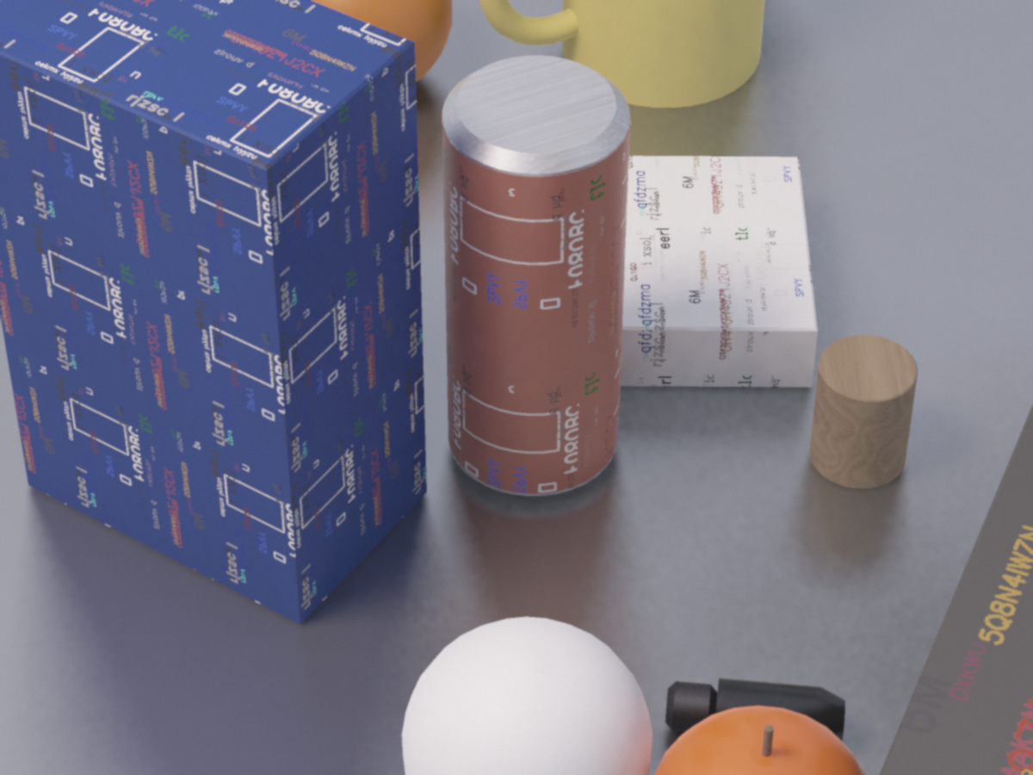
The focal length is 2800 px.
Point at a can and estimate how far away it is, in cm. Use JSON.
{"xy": [535, 271], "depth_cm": 79.3}
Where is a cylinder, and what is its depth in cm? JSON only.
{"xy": [862, 411], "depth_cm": 84.0}
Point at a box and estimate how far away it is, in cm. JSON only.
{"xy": [717, 274], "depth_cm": 89.7}
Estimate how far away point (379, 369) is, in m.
0.801
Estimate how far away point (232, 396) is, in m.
0.771
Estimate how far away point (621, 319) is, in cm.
83.2
